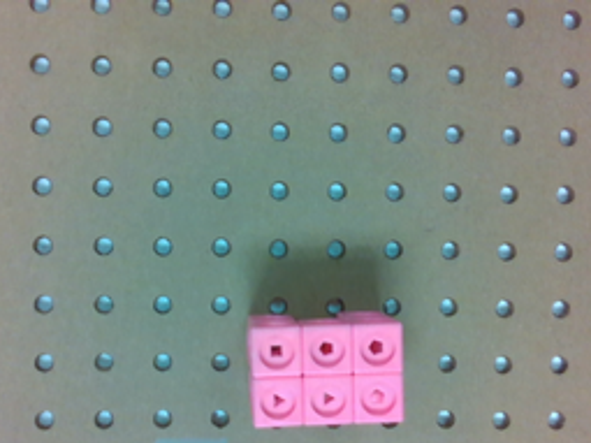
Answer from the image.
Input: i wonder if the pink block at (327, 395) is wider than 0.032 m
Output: no
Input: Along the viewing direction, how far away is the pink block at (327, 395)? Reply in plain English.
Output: About 0.278 m.
